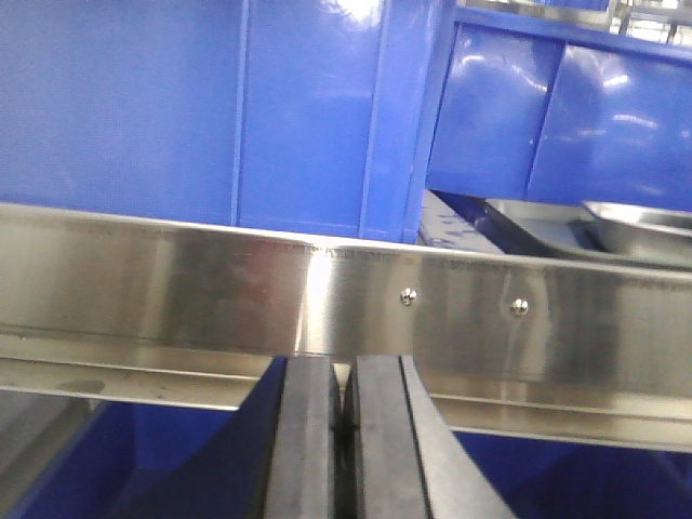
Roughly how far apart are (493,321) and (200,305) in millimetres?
154

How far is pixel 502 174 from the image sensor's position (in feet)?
1.908

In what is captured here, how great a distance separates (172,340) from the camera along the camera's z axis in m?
0.283

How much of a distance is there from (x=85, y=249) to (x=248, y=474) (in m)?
0.232

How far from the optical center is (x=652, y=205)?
0.609m

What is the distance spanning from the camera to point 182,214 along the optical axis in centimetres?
29.6

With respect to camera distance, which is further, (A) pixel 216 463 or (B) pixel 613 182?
(B) pixel 613 182

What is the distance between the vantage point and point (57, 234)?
0.273 metres

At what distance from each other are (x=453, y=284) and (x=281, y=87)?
0.454 feet

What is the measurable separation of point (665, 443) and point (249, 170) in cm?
27.7

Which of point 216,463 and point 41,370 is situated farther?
point 41,370

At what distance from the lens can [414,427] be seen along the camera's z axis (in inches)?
3.45

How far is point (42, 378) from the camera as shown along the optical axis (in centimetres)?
28.1

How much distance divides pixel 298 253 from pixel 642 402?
0.208m

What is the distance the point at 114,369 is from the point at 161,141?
124 mm

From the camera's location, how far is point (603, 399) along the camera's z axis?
29.7cm

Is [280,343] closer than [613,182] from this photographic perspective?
Yes

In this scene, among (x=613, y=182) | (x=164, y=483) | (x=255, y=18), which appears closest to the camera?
(x=164, y=483)

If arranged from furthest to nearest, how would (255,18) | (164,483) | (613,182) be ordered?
(613,182), (255,18), (164,483)

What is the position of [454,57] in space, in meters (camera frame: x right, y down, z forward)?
(0.119, -0.176, 0.529)

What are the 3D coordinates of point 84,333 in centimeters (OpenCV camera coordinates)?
(-13.1, 5.2, 28.3)

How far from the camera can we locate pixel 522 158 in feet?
1.883

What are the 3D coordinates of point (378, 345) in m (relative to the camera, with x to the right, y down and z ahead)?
(0.024, 0.058, 0.282)
